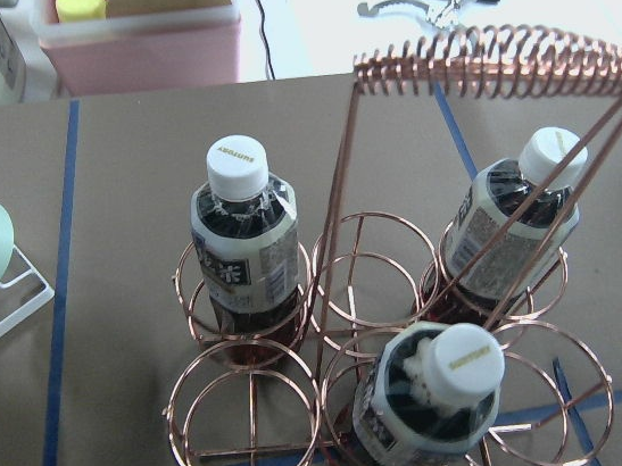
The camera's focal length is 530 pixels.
Prompt: Does the gap between the lens and the point at (317, 35) exceed 50 centimeters? Return a boolean.
Response: True

Prompt: Depth of the point at (126, 326) from the viewer, in cm?
Response: ~43.8 centimeters

Prompt: Between the point at (573, 5) and the point at (505, 103), what's the distance, in cm?
Response: ~42.2 centimeters

